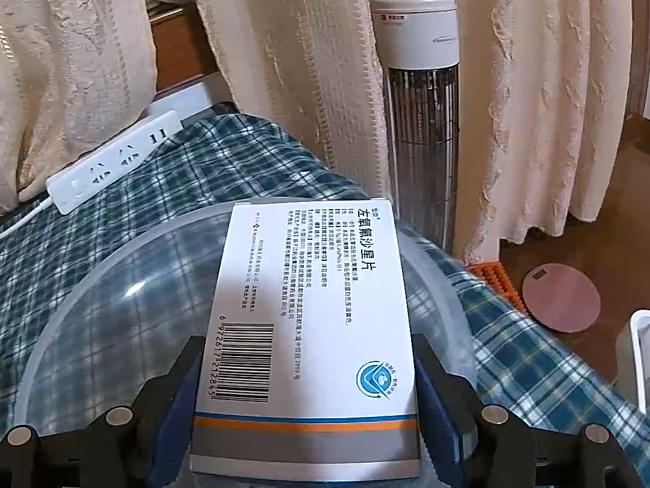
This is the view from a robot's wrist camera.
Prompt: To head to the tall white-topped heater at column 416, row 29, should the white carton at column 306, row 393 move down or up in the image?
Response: Up.

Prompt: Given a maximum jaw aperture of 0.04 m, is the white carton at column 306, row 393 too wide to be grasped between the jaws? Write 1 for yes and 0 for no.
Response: 1

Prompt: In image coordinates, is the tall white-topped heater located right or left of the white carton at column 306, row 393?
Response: Right.

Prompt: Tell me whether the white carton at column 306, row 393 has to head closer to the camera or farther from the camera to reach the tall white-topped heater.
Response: Farther.

